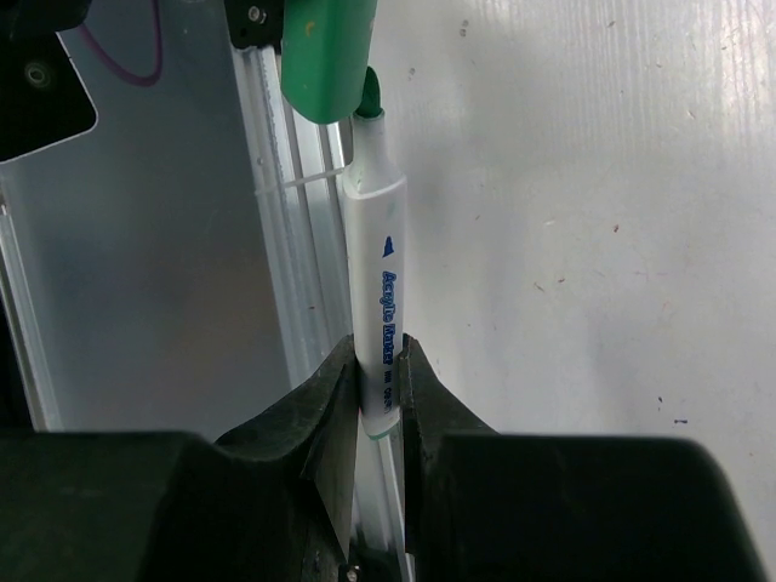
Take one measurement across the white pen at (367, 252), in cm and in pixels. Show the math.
Physical size: about 1.2 cm
Edge pixels: (348, 254), (404, 251)
Apparent size = sqrt((404 - 348)^2 + (254 - 251)^2) = 56 px
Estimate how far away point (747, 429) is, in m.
0.254
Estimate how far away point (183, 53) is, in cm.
39.8
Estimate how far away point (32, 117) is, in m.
0.154
